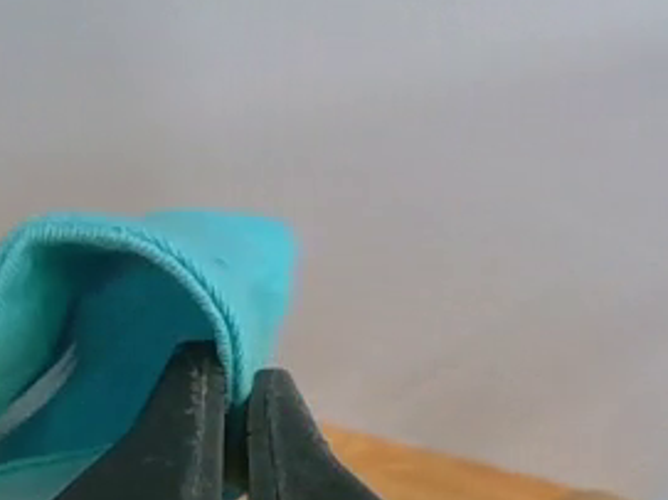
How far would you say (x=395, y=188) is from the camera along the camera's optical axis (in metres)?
0.572

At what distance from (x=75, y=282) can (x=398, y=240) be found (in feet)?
1.510

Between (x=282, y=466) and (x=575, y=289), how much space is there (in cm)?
61.6

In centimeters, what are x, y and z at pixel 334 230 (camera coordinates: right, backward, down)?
(-0.1, -58.8, -1.1)

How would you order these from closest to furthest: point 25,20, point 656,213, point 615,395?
1. point 25,20
2. point 656,213
3. point 615,395

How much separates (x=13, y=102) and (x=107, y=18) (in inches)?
2.41

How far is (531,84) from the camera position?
1.750 ft

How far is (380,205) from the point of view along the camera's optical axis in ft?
1.908

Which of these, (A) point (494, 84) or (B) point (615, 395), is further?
(B) point (615, 395)

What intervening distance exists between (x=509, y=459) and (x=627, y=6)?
46.0 cm

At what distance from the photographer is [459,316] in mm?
689

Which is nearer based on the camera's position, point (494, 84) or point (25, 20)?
point (25, 20)

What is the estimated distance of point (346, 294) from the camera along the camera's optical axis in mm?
640

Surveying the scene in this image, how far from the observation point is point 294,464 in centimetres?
10.1

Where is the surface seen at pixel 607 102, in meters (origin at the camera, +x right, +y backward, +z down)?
(0.138, -0.558, -0.076)

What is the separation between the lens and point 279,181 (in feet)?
1.789

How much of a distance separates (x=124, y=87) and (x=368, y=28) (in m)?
0.113

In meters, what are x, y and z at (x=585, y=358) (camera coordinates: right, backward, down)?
(0.175, -0.770, 0.077)

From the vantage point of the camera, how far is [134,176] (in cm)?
51.8

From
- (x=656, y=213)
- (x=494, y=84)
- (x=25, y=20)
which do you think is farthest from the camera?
(x=656, y=213)

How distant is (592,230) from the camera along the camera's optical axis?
0.645 meters

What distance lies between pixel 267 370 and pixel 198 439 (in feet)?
0.100
